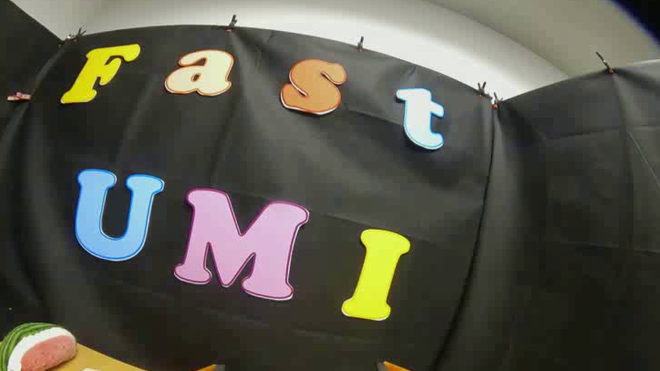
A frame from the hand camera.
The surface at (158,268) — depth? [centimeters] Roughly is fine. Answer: The distance from the camera to the surface at (158,268) is 72 cm.
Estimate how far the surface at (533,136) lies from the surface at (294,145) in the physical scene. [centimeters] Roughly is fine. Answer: The direct distance between the surface at (294,145) and the surface at (533,136) works out to 85 cm.
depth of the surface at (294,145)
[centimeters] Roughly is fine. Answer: The camera sees the surface at (294,145) at a depth of 87 cm.
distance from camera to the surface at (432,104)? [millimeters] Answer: From the lens, the surface at (432,104) is about 1015 mm away.
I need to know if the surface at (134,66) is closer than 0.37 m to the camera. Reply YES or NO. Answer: NO
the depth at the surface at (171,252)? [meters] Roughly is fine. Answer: Along the camera's viewing axis, the surface at (171,252) is 0.74 m out.
